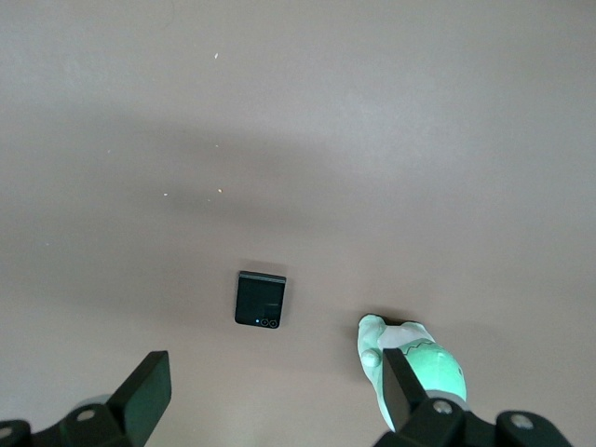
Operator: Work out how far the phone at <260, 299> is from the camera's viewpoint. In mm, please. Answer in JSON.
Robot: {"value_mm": 549}
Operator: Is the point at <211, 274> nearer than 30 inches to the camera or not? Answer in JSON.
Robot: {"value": true}
